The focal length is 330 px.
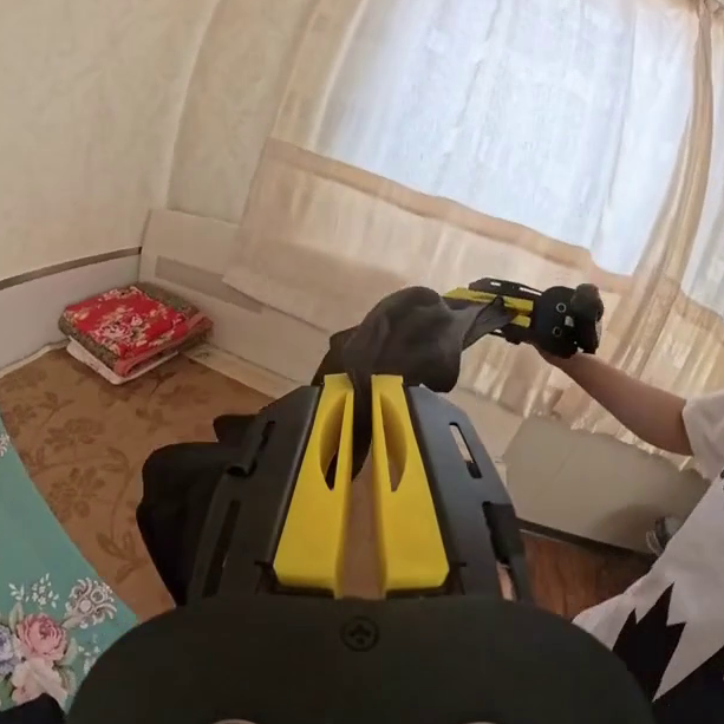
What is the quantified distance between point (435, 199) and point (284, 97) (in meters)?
0.785

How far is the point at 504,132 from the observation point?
95.1cm

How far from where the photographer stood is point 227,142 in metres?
1.321

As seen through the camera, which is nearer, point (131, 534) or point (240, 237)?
point (131, 534)

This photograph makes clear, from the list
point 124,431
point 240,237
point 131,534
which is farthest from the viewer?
point 240,237

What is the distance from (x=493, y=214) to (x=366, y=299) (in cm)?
57.7

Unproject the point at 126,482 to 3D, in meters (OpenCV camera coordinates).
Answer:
(-0.726, 0.359, 0.831)

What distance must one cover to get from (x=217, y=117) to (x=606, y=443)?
2.513 m

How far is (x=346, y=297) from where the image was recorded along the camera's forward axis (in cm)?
132.8

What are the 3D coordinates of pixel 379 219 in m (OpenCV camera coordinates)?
(0.065, -0.543, 1.200)

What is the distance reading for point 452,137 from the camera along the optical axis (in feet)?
3.309

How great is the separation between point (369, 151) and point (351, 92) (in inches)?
10.26

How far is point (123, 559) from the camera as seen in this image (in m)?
0.628

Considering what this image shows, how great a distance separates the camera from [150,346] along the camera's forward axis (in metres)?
1.244

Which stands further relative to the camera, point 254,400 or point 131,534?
point 254,400

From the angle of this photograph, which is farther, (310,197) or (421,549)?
(310,197)

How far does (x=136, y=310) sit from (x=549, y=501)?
2.414 meters

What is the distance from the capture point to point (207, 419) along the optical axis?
1.180m

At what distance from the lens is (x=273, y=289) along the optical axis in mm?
1412

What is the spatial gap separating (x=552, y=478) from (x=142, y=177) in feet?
8.956

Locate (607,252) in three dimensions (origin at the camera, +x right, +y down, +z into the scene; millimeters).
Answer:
(924, -428, 1016)

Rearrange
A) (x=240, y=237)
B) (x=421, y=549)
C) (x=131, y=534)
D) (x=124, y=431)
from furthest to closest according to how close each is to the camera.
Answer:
(x=240, y=237)
(x=124, y=431)
(x=131, y=534)
(x=421, y=549)

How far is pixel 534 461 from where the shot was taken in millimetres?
1522
